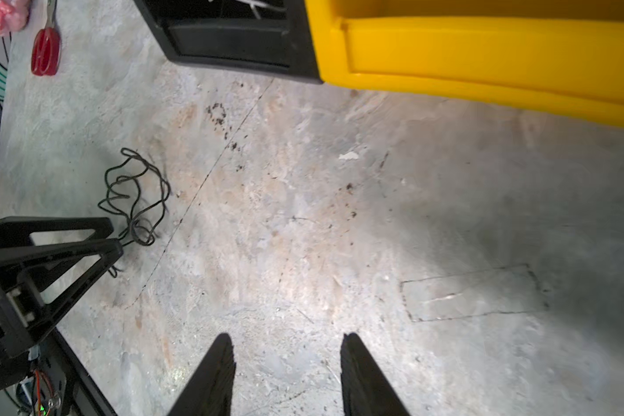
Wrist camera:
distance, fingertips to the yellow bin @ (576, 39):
4.8 inches
